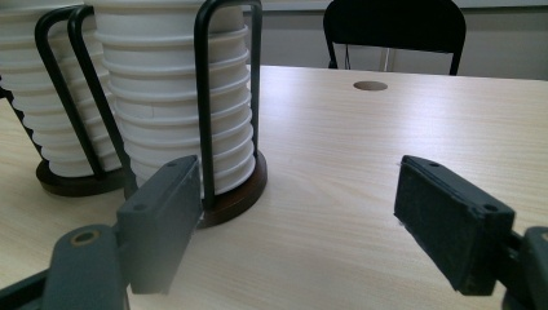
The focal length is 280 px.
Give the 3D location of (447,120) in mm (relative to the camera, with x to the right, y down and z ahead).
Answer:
(188, -37, 301)

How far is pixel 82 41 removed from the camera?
0.157m

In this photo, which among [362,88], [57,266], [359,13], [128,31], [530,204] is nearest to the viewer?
[57,266]

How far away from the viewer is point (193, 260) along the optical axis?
0.527 ft

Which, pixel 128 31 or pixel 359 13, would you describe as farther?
pixel 359 13

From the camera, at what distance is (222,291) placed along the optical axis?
0.143 meters

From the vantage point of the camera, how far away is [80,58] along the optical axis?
159mm

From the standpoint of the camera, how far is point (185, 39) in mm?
136

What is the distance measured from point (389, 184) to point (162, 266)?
0.606ft

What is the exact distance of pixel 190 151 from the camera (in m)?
0.165

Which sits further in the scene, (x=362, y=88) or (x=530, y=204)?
(x=362, y=88)

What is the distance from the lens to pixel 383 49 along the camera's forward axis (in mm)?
1386

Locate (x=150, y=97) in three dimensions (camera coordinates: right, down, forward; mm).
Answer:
(-64, -30, 146)

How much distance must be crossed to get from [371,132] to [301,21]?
4.284 feet

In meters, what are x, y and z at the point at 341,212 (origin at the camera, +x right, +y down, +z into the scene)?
(0.046, 0.039, 0.189)

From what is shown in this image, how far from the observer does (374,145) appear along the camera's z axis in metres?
0.264

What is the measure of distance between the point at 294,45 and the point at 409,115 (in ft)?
4.249

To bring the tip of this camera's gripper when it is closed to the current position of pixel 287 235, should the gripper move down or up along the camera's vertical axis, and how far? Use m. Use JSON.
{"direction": "down", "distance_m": 0.043}

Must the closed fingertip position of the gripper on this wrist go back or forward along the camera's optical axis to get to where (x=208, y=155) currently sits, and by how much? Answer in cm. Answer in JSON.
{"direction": "forward", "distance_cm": 4.9}

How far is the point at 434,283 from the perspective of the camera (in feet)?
0.461

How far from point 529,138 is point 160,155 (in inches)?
12.64

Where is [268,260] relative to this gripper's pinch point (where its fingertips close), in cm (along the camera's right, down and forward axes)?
(-1.2, 5.3, 4.6)

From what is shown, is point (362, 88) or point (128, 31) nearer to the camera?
point (128, 31)

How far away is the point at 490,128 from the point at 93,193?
0.369m

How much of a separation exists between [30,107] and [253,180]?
0.160 meters

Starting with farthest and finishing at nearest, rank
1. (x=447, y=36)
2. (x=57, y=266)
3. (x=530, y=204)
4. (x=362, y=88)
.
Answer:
(x=447, y=36), (x=362, y=88), (x=530, y=204), (x=57, y=266)

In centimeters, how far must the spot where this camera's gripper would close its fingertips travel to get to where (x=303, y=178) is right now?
11.3
